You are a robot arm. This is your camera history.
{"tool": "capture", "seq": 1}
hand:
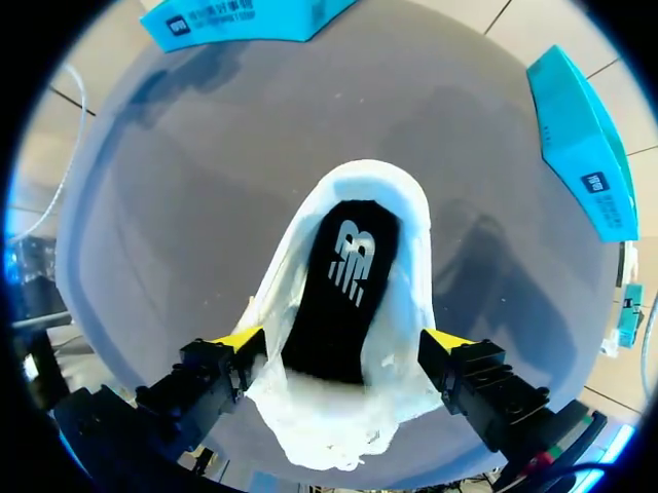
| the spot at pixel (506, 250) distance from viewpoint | 0.21 meters |
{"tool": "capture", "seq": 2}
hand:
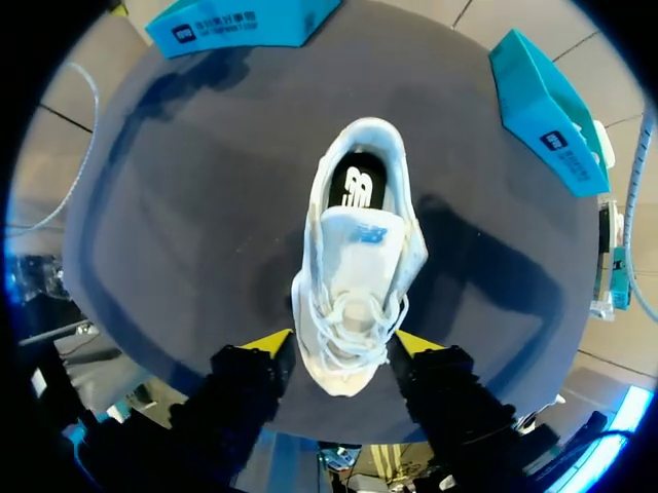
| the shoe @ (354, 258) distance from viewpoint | 0.17 meters |
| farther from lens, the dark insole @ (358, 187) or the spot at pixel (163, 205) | The spot at pixel (163, 205) |
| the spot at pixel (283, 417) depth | 0.26 meters |
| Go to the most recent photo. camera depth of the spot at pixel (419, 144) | 0.27 meters |
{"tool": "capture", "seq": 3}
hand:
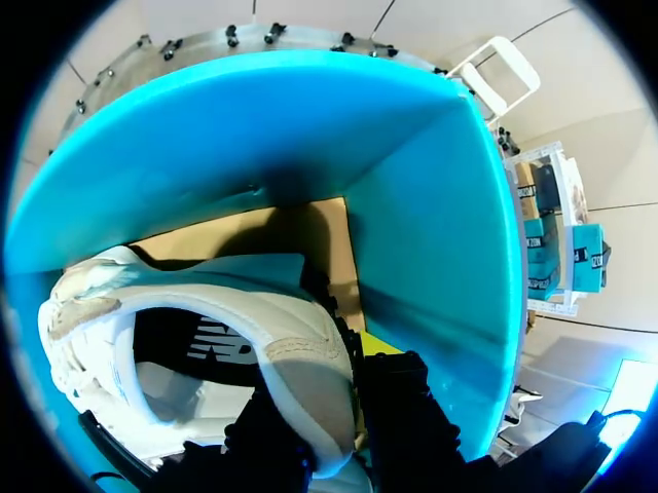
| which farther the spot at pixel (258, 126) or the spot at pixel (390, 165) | The spot at pixel (390, 165) |
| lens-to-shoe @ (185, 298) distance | 0.07 meters |
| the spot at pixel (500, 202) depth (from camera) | 0.05 meters |
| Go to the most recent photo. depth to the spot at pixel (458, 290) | 0.07 meters |
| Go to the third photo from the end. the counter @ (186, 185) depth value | 0.19 meters |
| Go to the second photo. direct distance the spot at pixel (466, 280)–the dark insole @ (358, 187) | 0.22 meters |
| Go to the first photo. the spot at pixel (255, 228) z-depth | 0.19 meters |
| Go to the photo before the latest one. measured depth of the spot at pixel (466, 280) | 0.28 meters |
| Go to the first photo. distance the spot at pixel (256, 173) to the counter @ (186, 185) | 0.09 meters |
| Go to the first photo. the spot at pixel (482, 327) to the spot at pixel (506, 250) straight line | 0.10 meters |
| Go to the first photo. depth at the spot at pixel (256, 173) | 0.19 meters |
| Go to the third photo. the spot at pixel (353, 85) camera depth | 0.04 meters |
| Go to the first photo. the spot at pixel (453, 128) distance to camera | 0.21 meters |
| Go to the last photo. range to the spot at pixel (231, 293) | 0.07 meters |
